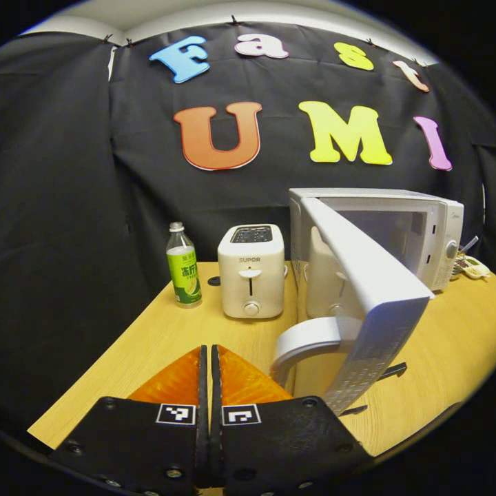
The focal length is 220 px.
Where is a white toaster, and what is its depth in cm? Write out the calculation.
Location: (250, 246)
Edge pixels: (220, 273), (285, 270)
Span in pixels = sqrt((285 - 220)^2 + (273 - 270)^2) = 65 px
Actual span: about 11.4 cm
Distance = focal length * actual span / span in pixels = 220 * 11.4 / 65 = 38.6 cm
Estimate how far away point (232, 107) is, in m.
0.61
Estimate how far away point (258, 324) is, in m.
0.39
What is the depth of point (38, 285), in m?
0.47
